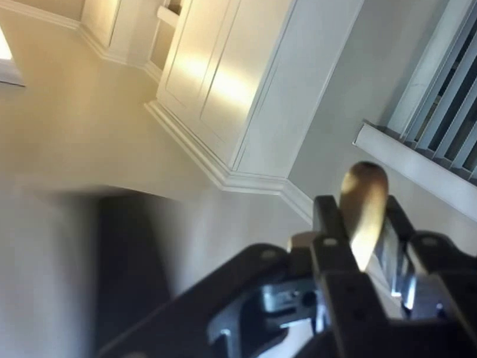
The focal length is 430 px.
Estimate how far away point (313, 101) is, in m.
1.851
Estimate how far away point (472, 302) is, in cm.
9.5
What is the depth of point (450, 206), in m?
1.448
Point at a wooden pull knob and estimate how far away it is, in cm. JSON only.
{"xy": [365, 191], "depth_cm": 15.3}
